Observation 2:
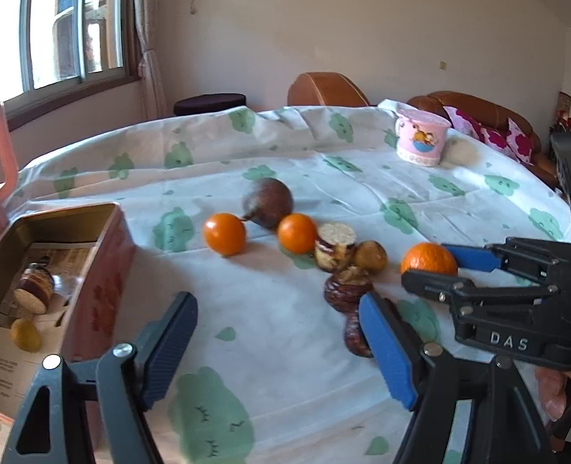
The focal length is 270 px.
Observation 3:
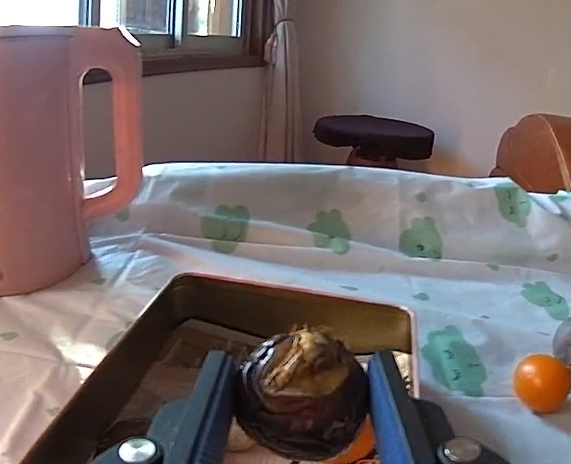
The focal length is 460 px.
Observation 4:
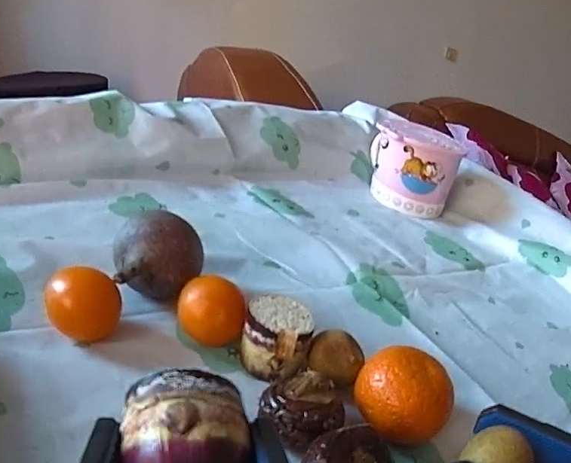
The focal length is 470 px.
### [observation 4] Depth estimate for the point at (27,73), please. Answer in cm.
approx. 199.4 cm

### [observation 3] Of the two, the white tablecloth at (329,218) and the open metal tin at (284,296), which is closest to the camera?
the open metal tin

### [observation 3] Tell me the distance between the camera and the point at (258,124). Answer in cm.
approx. 240.0 cm

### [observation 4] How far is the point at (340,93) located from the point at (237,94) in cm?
approx. 142.1 cm

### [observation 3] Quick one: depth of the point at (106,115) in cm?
approx. 135.7 cm

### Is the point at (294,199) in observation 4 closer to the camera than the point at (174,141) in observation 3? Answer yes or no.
yes

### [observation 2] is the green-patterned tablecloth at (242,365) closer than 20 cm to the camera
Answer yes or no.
yes

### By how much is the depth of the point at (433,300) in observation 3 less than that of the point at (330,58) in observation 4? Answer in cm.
219.3 cm

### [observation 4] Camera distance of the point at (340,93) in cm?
approx. 264.6 cm

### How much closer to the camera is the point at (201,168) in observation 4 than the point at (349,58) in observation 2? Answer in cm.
162.4 cm

